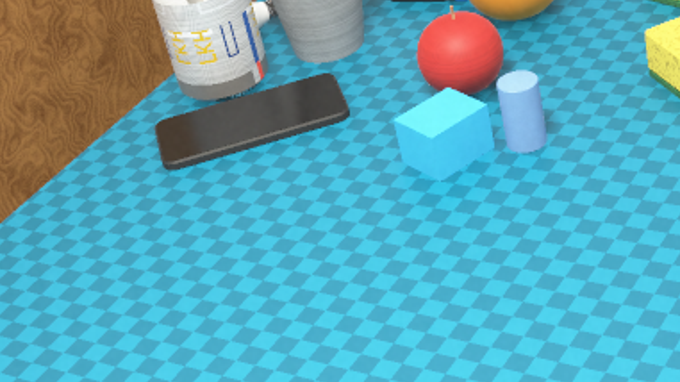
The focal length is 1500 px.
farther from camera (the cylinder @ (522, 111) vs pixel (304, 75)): pixel (304, 75)
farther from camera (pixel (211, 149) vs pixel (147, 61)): pixel (147, 61)
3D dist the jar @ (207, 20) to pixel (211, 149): 4.1 in
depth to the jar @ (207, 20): 45.6 in
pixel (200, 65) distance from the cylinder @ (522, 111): 11.1 in
